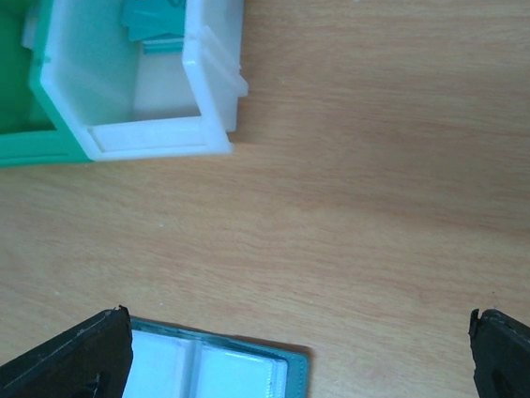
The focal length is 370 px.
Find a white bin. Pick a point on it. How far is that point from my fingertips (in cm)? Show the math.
Where the fingertips would meet: pixel (299, 330), depth ≈ 9.5 cm
White bin: pixel (129, 103), depth ≈ 31.2 cm
Ahead = object depth - fingertip depth = 31.2 - 9.5 = 21.7 cm
Right of the fingertips ≈ -14.3 cm
Down from the fingertips ≈ -11.5 cm
Straight-line distance = sqrt(ahead^2 + right^2 + down^2) = sqrt(21.7^2 + (-14.3)^2 + (-11.5)^2) = 28.4 cm
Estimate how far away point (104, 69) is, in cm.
28.6
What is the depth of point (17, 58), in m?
0.340
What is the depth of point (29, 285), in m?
0.320
